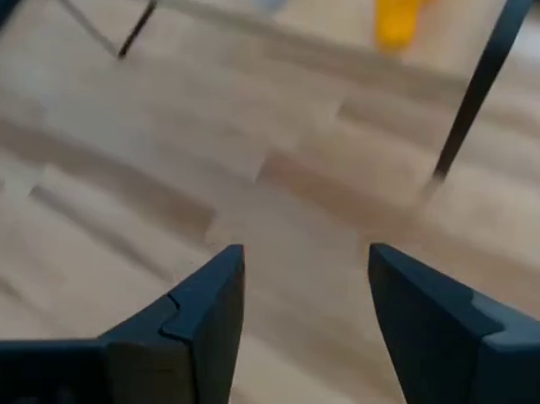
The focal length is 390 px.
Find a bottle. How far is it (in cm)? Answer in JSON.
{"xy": [400, 21], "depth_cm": 22.0}
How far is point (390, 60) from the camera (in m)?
0.228
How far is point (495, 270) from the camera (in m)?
0.315
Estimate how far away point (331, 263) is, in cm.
34.7
